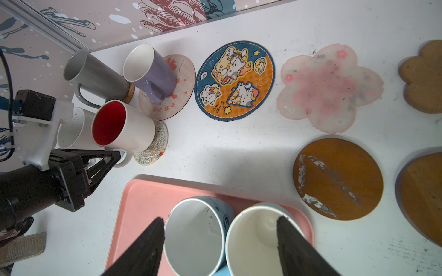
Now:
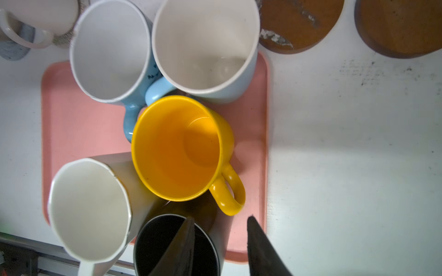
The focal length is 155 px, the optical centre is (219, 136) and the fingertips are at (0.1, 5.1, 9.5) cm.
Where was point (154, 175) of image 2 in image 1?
out of view
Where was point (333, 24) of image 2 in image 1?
[375, 205]
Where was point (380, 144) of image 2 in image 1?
out of view
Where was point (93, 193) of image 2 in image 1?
out of view
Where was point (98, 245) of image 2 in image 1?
out of view
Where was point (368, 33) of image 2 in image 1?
[415, 222]
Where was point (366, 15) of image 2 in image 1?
[409, 205]
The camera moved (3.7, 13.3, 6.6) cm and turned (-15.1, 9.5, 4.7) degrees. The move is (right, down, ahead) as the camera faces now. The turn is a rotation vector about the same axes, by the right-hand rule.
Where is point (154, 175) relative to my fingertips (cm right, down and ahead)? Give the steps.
In image 1: out of view, so can't triangulate
Depth by eye ≈ 14.4 cm
Right of the camera ≈ -6.0 cm
Down from the camera ≈ 3.4 cm
Offset = (right, down, depth) − fingertips = (-6.0, 3.4, 14.4) − (0.1, 5.1, 9.5) = (-6.1, -1.7, 4.9) cm
If I closed now, would that point be between the fingertips? no
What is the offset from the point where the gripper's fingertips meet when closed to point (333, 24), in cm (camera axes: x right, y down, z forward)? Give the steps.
In image 1: (375, 205)
Lens distortion: small, but non-square pixels can throw off triangulation
Depth by eye ≈ 18.2 cm
Right of the camera ≈ 13.4 cm
Down from the camera ≈ -12.3 cm
Offset = (right, down, depth) − fingertips = (13.4, -12.3, 18.2) − (0.1, 5.1, 9.5) = (13.3, -17.4, 8.7) cm
If I closed now, would that point be between the fingertips? no
